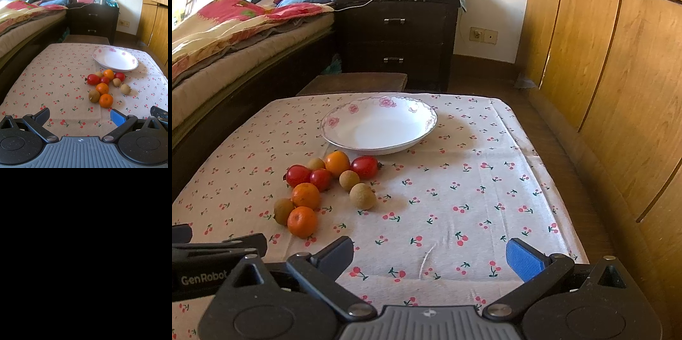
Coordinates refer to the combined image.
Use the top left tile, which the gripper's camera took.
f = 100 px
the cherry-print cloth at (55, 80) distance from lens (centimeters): 28.0
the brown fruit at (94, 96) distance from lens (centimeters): 22.2
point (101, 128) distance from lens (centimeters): 18.5
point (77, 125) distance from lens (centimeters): 18.9
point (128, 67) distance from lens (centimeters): 33.9
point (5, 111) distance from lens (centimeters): 18.1
